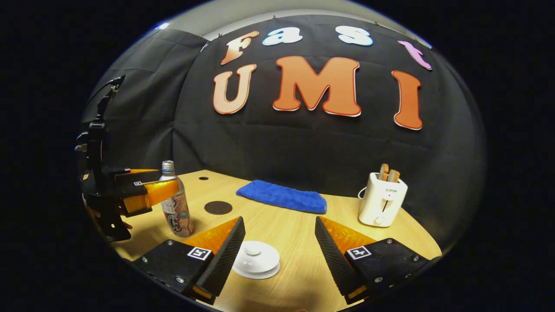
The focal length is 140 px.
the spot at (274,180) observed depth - 70.4 cm
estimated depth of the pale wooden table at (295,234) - 33.4 cm
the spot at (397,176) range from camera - 32.7 cm
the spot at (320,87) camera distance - 50.7 cm
